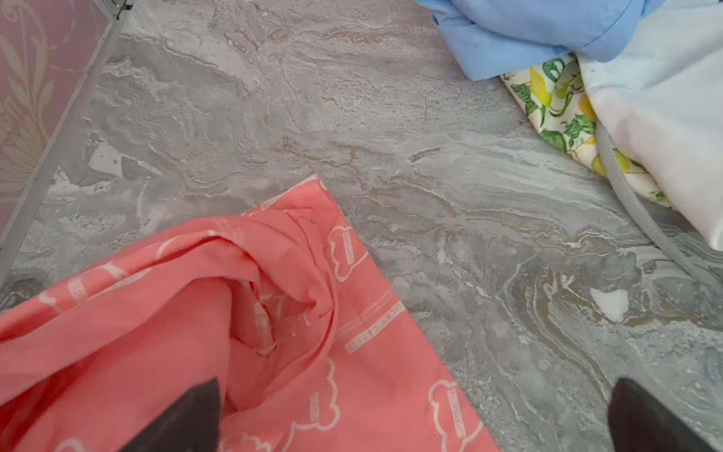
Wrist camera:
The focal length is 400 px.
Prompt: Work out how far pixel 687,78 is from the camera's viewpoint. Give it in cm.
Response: 21.8 centimeters

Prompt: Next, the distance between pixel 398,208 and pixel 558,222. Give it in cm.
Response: 10.4 centimeters

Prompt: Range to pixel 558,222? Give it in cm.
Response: 24.4 centimeters

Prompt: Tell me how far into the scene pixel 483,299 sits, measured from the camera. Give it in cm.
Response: 23.6 centimeters

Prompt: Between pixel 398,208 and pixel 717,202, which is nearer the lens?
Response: pixel 717,202

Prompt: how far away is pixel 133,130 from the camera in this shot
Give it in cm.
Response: 32.9 centimeters

